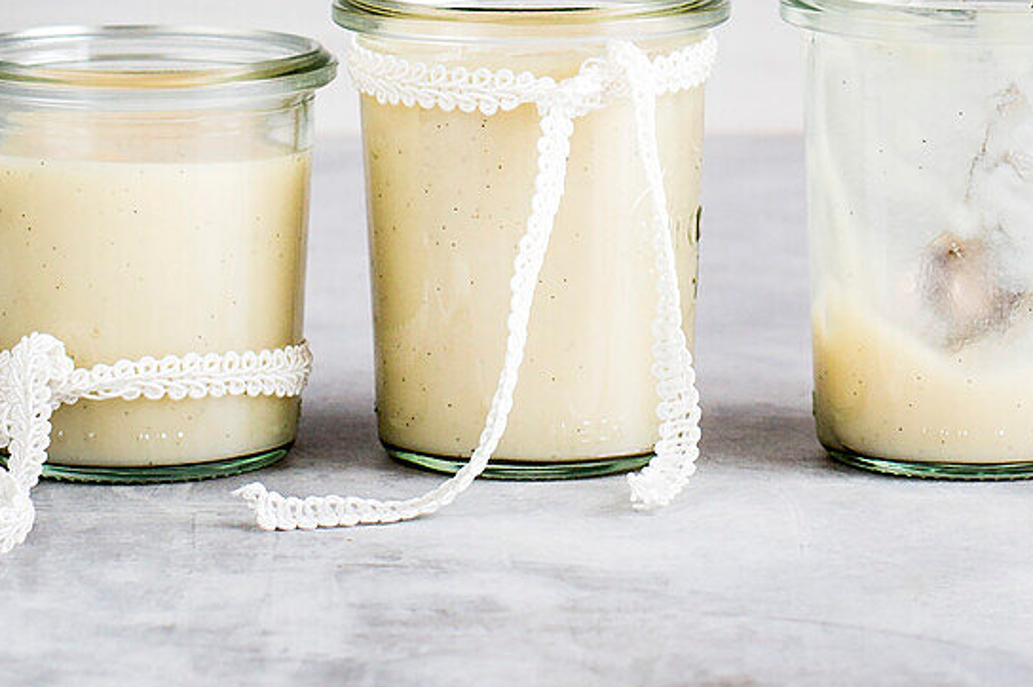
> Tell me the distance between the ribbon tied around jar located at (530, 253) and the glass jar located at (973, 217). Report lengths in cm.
About 7.2cm apart.
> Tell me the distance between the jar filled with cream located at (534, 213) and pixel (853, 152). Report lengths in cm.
About 5.5cm apart.
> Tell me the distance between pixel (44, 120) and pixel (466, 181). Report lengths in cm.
About 7.0cm apart.
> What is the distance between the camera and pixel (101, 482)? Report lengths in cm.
60.9cm or so.
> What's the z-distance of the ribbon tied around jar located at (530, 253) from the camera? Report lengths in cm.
Close to 58.9cm.
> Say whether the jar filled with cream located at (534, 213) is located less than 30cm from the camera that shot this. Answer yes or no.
No.
